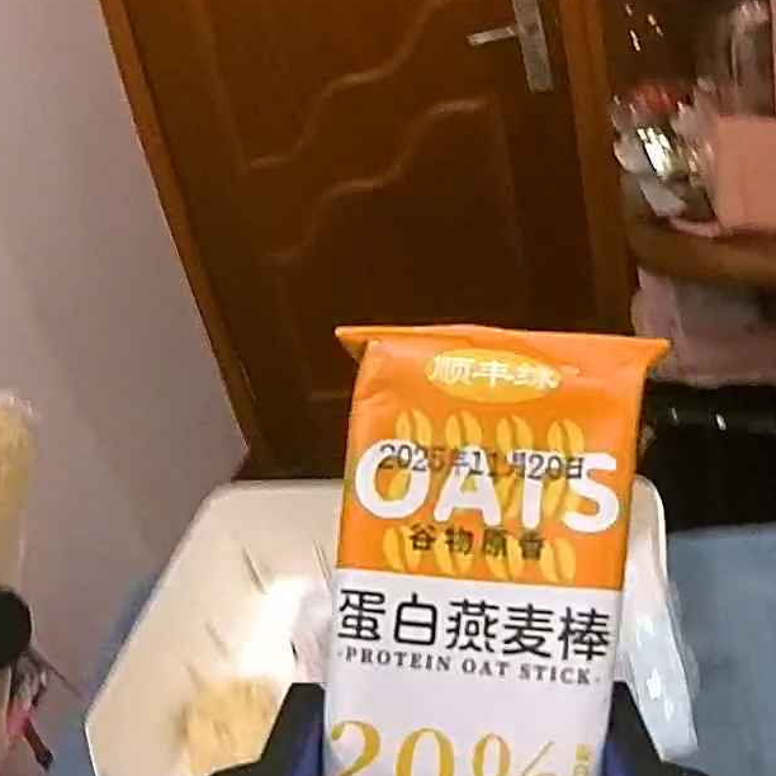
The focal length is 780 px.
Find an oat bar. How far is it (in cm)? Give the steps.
Pixel: (481, 642)
Opposite edges: (327, 674), (611, 699)
Span in pixels = sqrt((611 - 327)^2 + (699 - 674)^2) = 285 px
Physical span: about 3.9 cm
Depth = focal length * physical span / span in pixels = 780 * 3.9 / 285 = 10.7 cm
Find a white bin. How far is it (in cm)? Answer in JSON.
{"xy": [151, 680], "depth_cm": 45.4}
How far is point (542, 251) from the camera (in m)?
1.437
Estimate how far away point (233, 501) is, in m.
0.545
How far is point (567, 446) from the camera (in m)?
0.103
